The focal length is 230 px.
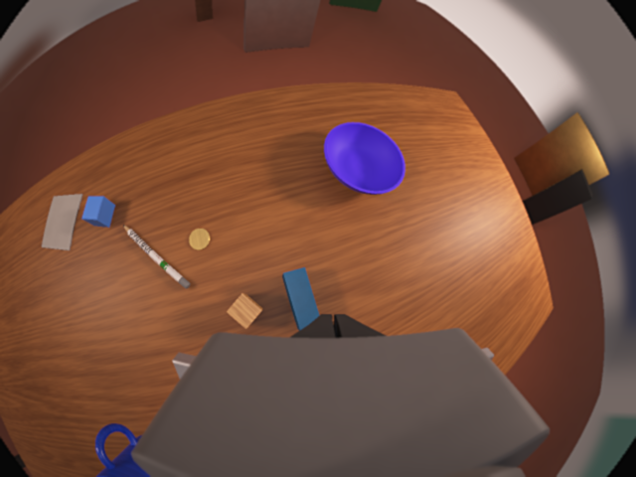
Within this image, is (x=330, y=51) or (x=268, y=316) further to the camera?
(x=330, y=51)

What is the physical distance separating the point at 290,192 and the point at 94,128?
152.2cm

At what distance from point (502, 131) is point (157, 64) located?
290.9cm

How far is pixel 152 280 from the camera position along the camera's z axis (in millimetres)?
211

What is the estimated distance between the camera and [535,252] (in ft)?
1.16

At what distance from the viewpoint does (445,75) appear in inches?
62.62

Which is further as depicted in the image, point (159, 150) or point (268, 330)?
point (159, 150)

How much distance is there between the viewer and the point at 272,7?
0.87 m

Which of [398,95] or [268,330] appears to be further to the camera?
[398,95]

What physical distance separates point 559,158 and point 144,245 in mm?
2331

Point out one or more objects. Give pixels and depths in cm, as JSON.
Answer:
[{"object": "pencil", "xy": [157, 258], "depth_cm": 21.2}, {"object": "bowl", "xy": [364, 158], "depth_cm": 30.2}, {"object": "block", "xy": [300, 297], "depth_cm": 21.3}, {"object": "tile", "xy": [62, 222], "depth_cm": 18.9}, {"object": "coin", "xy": [199, 238], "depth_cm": 23.3}]

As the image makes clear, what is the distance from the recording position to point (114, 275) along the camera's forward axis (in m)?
0.20

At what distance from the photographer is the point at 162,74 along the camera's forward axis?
3.258ft

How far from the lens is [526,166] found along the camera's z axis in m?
1.37

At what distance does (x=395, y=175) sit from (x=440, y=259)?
0.430 feet

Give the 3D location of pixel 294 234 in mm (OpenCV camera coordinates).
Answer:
(-26, -5, 258)

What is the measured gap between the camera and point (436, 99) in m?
0.40

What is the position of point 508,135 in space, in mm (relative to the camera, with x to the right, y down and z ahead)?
(1845, -997, 1568)
